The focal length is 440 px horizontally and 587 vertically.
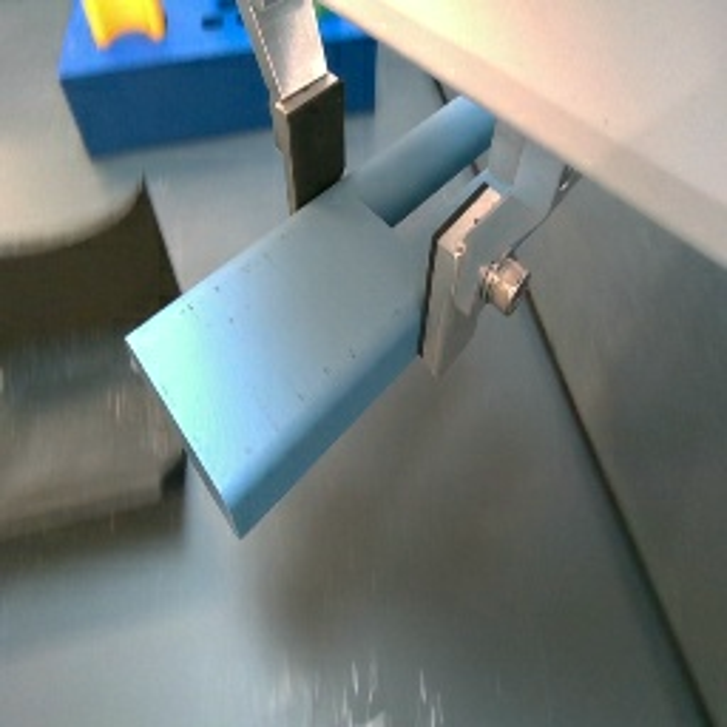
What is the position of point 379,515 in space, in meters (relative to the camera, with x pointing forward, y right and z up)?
(0.215, 0.012, -0.055)

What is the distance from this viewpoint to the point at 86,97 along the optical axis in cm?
31.3

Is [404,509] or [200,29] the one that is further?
[200,29]

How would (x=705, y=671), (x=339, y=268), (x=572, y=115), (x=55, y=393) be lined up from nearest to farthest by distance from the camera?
(x=572, y=115), (x=339, y=268), (x=705, y=671), (x=55, y=393)

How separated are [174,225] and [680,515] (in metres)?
0.32

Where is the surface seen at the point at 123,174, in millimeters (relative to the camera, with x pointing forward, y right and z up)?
(332, -175, 107)

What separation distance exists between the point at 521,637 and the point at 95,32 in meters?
0.39

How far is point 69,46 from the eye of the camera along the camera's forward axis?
317 millimetres

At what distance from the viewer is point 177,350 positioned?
123 millimetres

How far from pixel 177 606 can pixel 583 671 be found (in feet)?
0.58

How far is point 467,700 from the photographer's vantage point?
18.0cm

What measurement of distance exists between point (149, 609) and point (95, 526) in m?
0.04

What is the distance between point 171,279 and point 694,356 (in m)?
0.26

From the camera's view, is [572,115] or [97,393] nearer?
[572,115]

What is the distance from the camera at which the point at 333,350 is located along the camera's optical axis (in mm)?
125

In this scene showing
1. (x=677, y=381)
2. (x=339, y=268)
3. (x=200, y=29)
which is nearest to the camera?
(x=339, y=268)

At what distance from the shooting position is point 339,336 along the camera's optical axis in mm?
127

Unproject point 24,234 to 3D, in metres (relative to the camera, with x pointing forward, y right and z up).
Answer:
(0.302, -0.228, 0.067)

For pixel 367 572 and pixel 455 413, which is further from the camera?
pixel 455 413

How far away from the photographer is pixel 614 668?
185 millimetres

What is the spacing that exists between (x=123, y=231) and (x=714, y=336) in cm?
27.8

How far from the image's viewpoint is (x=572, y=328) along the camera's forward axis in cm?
24.5

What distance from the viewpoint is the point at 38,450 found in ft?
0.72
